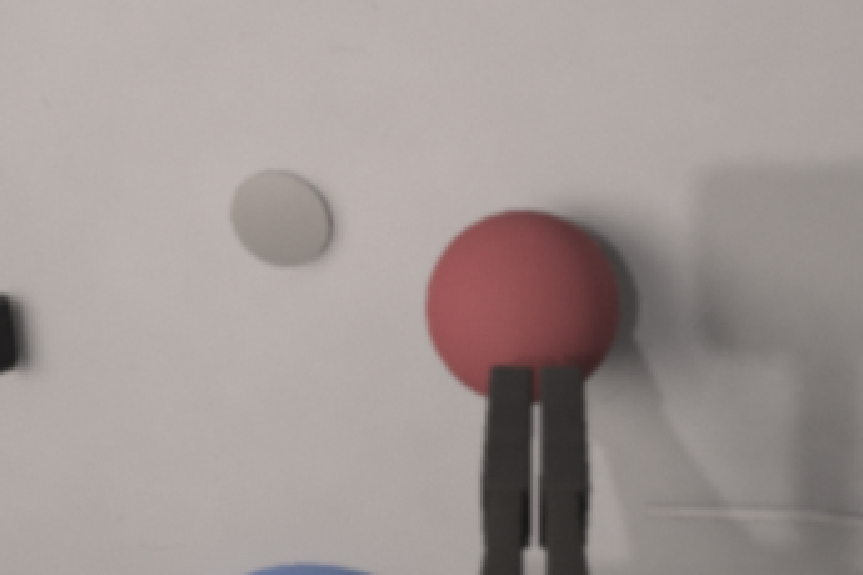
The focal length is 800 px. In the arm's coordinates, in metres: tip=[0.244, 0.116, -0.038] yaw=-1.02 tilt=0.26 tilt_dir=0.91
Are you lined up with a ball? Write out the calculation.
Ball: pixel (521, 298)
Going straight down, the gripper lands at: (542, 365)
Gap right in the picture ≈ -0.004 m
Gap up in the picture ≈ 0.013 m
Picture right, in the arm's axes = (cos(yaw), sin(yaw)) = (cos(-1.02), sin(-1.02)) = (0.523, -0.852)
Picture up, in the arm's axes = (-sin(yaw), cos(yaw)) = (0.852, 0.523)
Move = gap right × picture right + gap up × picture up = -0.004 × (0.523, -0.852) + 0.013 × (0.852, 0.523) = (0.009, 0.010) m
Target = tip + move = (0.244, 0.116) + (0.009, 0.010) = (0.253, 0.126) m
Distance to move = √(0.009² + 0.010²) = 0.013 m
Lined up (within 0.02 m)? 0.013 < 0.02, so yes
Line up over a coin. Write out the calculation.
Coin: pixel (281, 218)
Going straight down, the gripper lands at: (542, 365)
Gap right in the picture ≈ -0.063 m
Gap up in the picture ≈ 0.013 m
Picture right, in the arm's axes = (cos(yaw), sin(yaw)) = (cos(-1.02), sin(-1.02)) = (0.523, -0.852)
Picture up, in the arm's axes = (-sin(yaw), cos(yaw)) = (0.852, 0.523)
Move = gap right × picture right + gap up × picture up = -0.063 × (0.523, -0.852) + 0.013 × (0.852, 0.523) = (-0.022, 0.060) m
Target = tip + move = (0.244, 0.116) + (-0.022, 0.060) = (0.222, 0.176) m
Distance to move = √((-0.022)² + 0.060²) = 0.064 m
Lined up already (within 0.02 m)? 0.064 ≥ 0.02, so no
